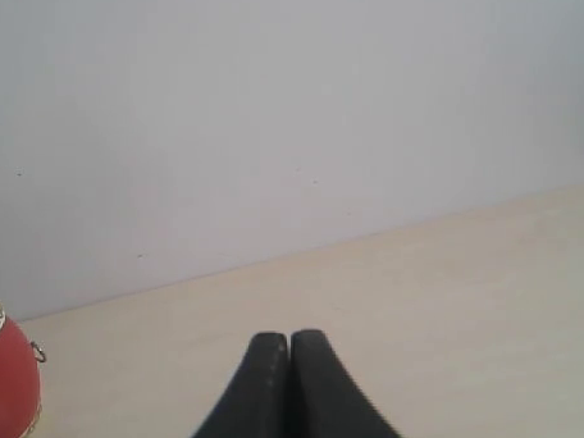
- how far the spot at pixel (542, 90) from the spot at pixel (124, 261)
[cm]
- 47.9 centimeters
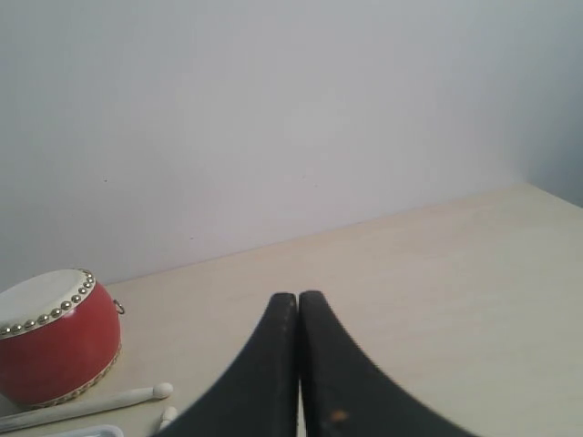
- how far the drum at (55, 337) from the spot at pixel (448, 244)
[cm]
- 47.2 centimeters
